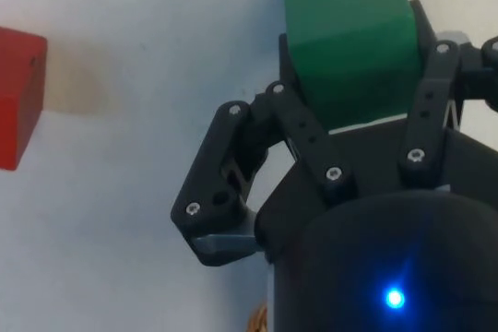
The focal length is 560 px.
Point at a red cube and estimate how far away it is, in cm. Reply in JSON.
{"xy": [18, 53], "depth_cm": 26.8}
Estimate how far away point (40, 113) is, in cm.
30.8
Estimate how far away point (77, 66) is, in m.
0.298
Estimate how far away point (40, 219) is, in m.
0.371
